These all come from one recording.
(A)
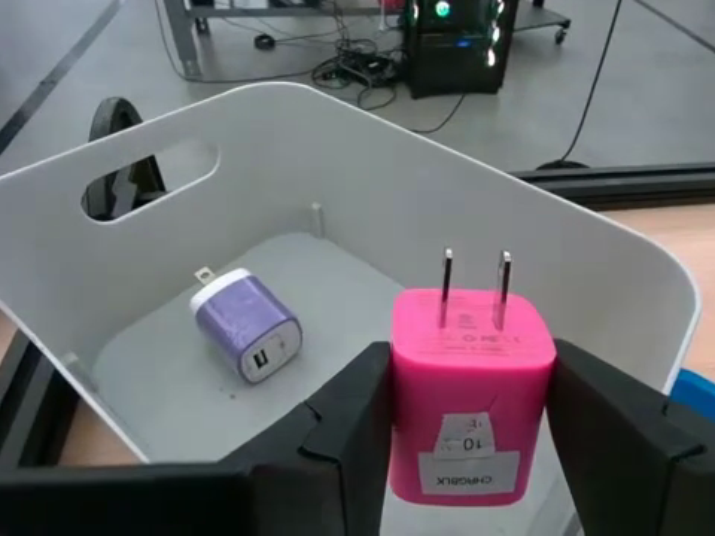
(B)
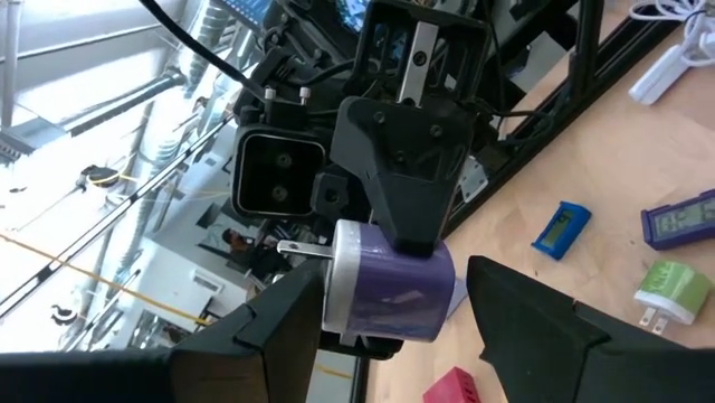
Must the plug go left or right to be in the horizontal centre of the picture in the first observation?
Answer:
right
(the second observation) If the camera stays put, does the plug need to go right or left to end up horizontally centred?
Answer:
left
